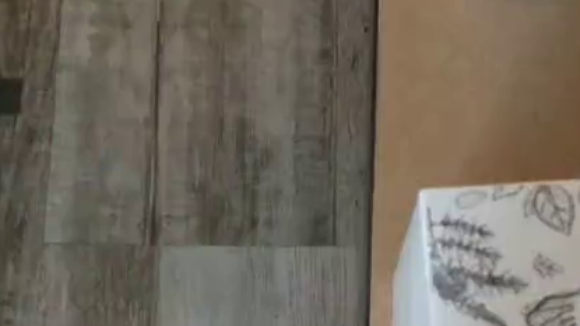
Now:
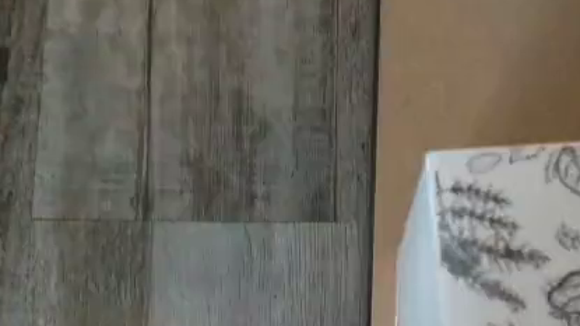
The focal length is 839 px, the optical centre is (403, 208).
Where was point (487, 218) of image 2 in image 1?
[472, 249]
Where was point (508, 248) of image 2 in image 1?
[491, 275]
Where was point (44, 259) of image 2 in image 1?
[55, 282]
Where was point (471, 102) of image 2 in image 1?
[464, 133]
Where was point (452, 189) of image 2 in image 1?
[441, 223]
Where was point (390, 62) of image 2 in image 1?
[387, 95]
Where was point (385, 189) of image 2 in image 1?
[382, 215]
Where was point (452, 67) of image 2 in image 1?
[445, 100]
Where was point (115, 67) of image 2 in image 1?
[124, 98]
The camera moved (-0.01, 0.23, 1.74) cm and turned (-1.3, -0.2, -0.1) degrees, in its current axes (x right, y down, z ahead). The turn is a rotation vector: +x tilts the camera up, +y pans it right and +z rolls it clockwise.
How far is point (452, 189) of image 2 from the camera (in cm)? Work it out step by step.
In image 1: (441, 223)
Lens distortion: small
Without the rotation = (441, 223) rotated by (1.3, 0.2, 0.1) degrees = (444, 204)
Disparity in y = 204 − 189 = 15 px
Pixels from centre = 204 − 208 = -4 px
Depth = (focal length × move down − pixels from centre × move ahead) / disparity = (839 × 0.23 − (-4) × 1.74) / 15 = (192.97 − (-6.96)) / 15 = 199.93 / 15 = 13.3 cm
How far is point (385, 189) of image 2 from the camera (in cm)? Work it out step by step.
In image 1: (382, 215)
Lens distortion: small
Without the rotation = (382, 215) rotated by (1.3, 0.2, 0.1) degrees = (385, 196)
Disparity in y = 196 − 189 = 7 px, too small to triangulate
Depth ≈ 31.7 cm
